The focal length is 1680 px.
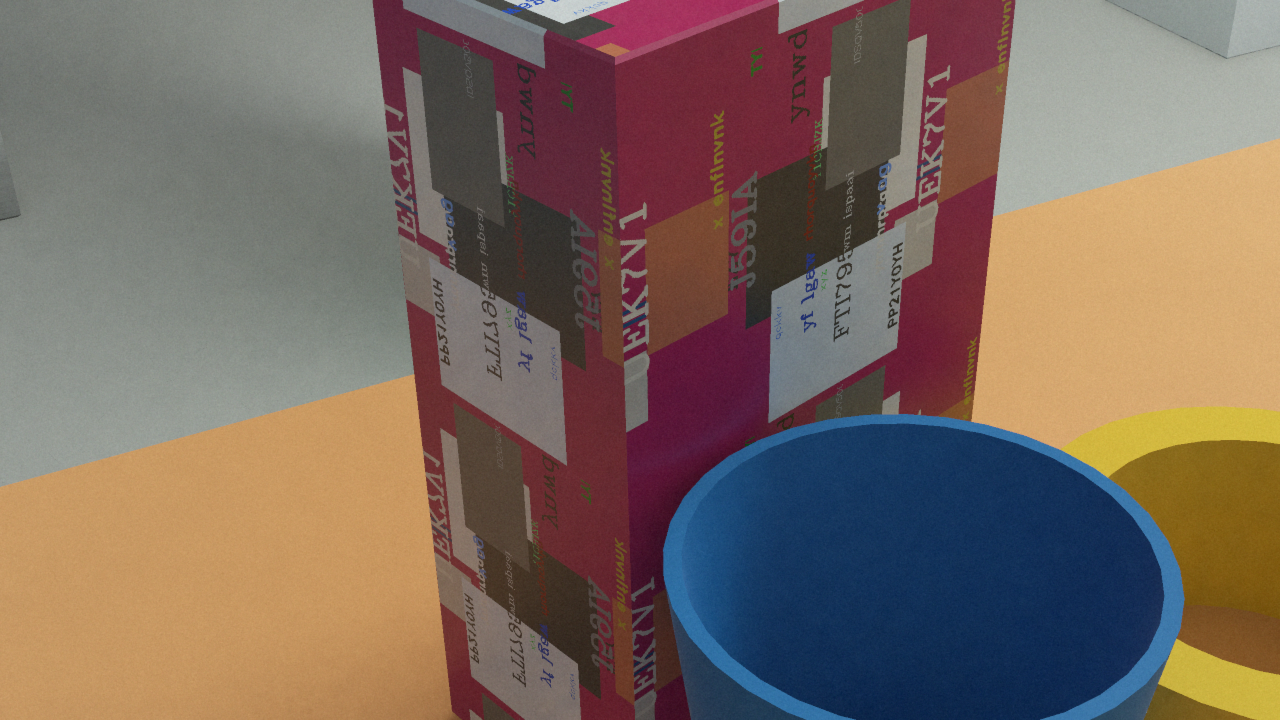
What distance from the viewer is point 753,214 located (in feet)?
0.909

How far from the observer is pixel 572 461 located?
0.292 meters

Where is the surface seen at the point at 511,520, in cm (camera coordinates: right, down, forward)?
(-2.4, 3.0, 31.7)

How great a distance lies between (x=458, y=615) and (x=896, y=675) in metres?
0.091

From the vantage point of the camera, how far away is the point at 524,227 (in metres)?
0.275

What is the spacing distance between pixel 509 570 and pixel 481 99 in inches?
3.92

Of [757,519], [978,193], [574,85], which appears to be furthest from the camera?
[978,193]

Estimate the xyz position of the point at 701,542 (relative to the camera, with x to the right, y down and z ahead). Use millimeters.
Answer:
(10, 31, 286)

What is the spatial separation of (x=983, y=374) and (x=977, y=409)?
18 mm

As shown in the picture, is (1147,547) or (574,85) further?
(1147,547)

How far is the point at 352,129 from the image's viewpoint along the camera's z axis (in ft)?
7.359

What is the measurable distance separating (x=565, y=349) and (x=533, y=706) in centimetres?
9.5

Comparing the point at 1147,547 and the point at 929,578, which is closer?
the point at 1147,547

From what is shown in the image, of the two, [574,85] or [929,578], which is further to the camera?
[929,578]

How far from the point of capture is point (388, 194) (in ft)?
6.826

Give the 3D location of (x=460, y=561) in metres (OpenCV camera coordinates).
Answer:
(-0.036, 0.041, 0.340)

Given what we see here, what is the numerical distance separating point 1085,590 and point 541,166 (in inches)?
4.74

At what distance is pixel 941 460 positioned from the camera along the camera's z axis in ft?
0.998

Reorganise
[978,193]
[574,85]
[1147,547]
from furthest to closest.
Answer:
[978,193] > [1147,547] > [574,85]

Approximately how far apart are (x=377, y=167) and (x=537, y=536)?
1.881 m

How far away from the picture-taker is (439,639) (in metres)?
0.393

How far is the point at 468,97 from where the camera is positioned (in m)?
0.272

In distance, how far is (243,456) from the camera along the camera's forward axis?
1.495 feet
